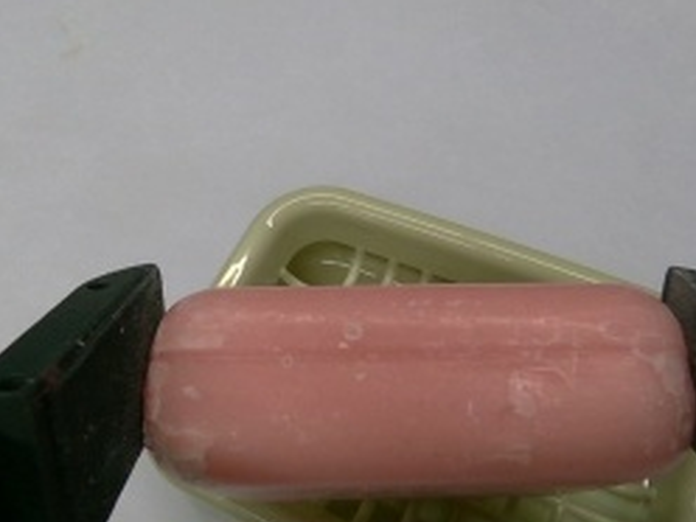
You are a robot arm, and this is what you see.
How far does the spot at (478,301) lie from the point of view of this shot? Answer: 87 mm
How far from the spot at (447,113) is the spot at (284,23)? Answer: 83 mm
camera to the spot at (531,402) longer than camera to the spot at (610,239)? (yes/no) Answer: no
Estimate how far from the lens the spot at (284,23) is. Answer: 252 mm
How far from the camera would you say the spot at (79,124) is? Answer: 234 mm
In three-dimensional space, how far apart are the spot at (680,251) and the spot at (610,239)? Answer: 20 mm
